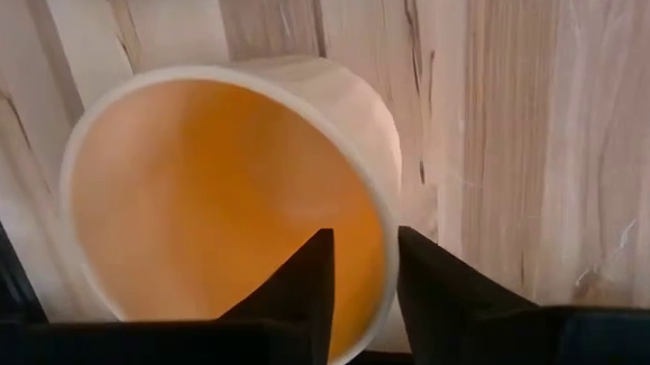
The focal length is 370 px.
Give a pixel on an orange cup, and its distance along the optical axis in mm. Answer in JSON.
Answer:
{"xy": [231, 201], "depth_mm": 153}

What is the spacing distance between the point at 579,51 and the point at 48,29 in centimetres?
23.6

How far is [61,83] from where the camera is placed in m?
0.188

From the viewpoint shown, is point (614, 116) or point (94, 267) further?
point (614, 116)

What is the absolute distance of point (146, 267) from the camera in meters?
0.110

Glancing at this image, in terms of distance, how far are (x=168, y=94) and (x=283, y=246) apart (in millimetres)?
84

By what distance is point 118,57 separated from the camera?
175 mm

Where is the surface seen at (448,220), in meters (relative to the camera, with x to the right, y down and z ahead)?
(0.057, 0.018, 0.167)

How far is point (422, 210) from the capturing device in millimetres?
168

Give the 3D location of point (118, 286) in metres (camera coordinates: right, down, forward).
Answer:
(-0.057, 0.029, 0.101)

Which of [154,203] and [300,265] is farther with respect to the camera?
[154,203]

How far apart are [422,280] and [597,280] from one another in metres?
0.133

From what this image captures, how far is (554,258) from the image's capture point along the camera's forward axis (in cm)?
16.2

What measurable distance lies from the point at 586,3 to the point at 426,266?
0.389ft

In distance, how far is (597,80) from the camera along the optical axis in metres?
0.134

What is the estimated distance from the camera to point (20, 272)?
0.250 metres

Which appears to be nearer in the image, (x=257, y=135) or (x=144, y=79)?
(x=144, y=79)

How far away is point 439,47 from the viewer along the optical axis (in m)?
0.142
